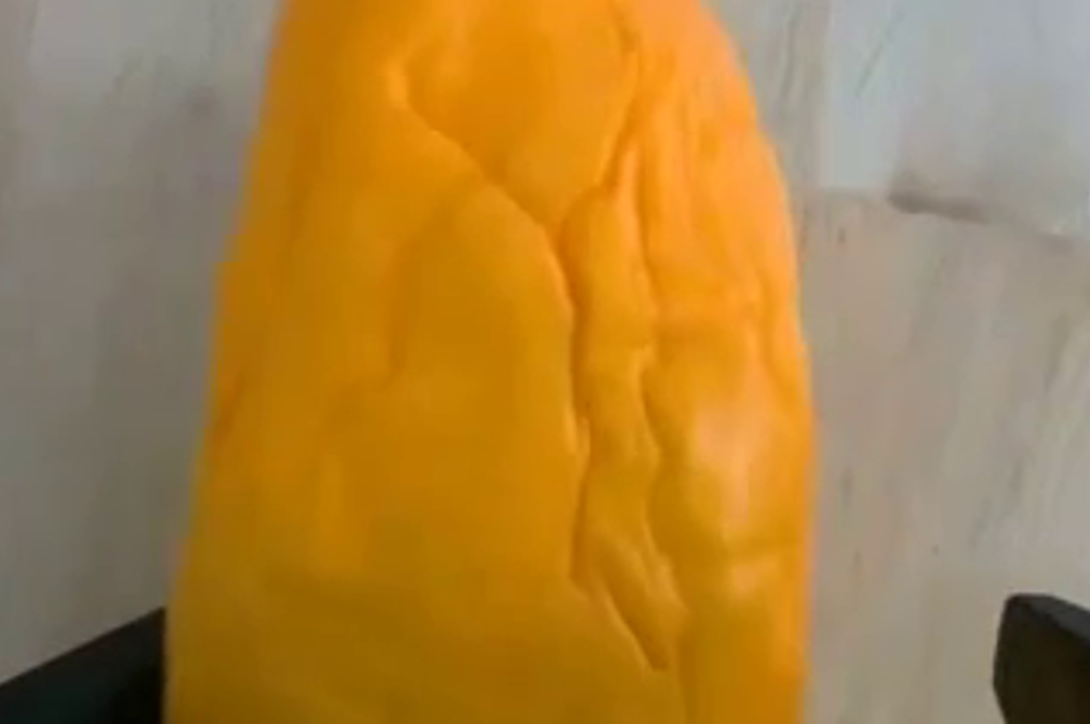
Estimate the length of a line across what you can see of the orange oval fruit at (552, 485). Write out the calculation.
Physical span ≈ 4.5 cm
Endpoints: (201, 465), (810, 500)
Span in the image = √((810 − 201)² + (500 − 465)²) = 610 px
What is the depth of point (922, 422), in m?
0.134
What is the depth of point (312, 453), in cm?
7.5
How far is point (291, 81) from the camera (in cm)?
8.1
